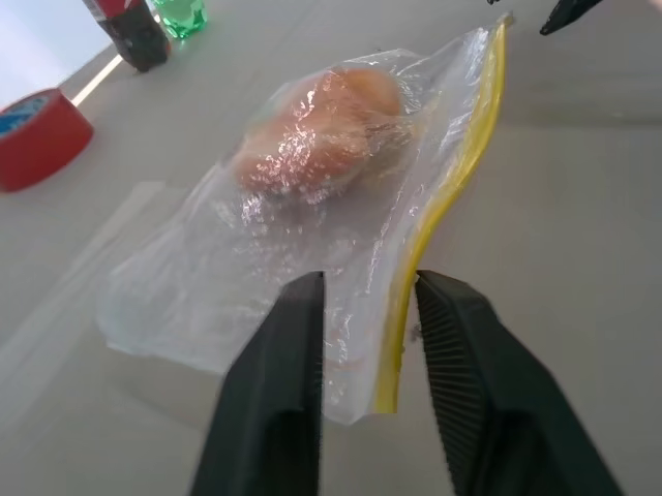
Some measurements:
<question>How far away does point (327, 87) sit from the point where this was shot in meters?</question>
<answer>0.206</answer>
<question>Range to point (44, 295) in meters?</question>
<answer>0.248</answer>
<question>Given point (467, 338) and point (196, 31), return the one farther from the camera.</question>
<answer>point (196, 31)</answer>
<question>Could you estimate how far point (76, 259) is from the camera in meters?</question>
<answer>0.264</answer>
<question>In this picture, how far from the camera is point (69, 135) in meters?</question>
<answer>0.378</answer>
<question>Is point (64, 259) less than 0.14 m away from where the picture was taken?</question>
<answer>No</answer>
